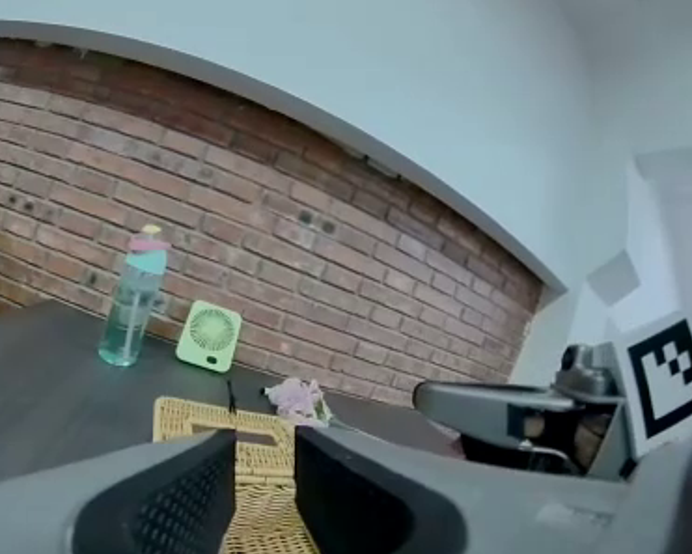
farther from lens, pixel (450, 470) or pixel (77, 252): Pixel (77, 252).
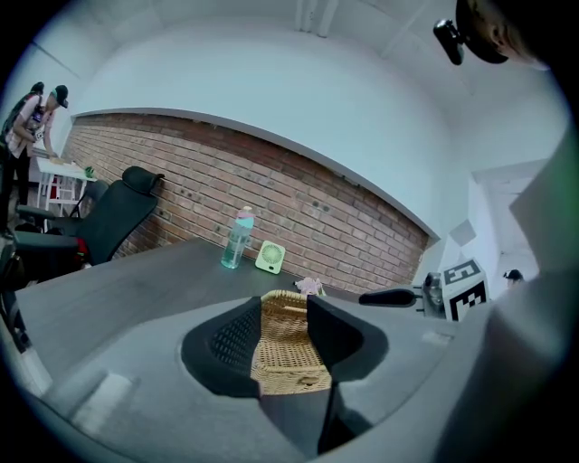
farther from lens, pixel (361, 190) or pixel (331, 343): Pixel (361, 190).
